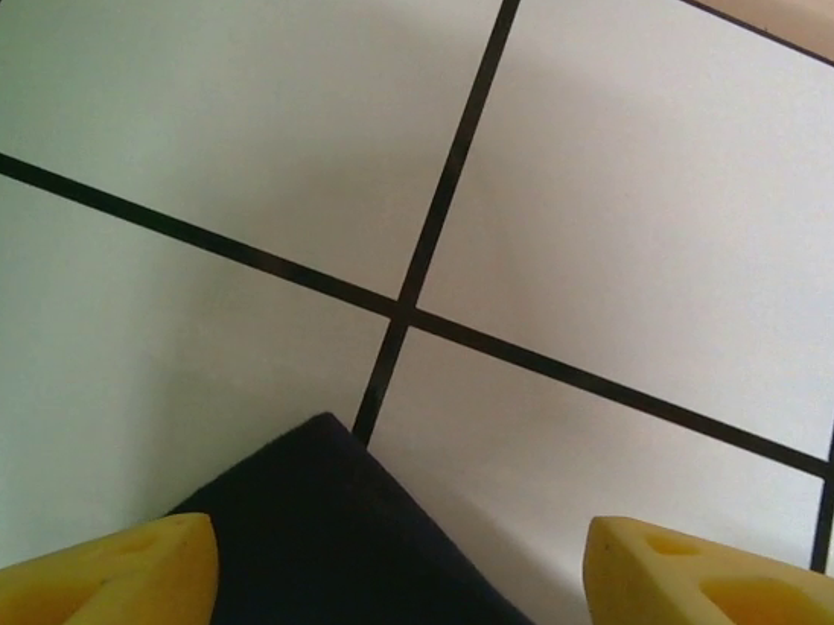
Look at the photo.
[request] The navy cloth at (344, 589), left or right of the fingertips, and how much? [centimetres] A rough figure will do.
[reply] left: 1
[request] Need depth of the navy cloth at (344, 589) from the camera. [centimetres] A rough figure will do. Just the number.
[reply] 10
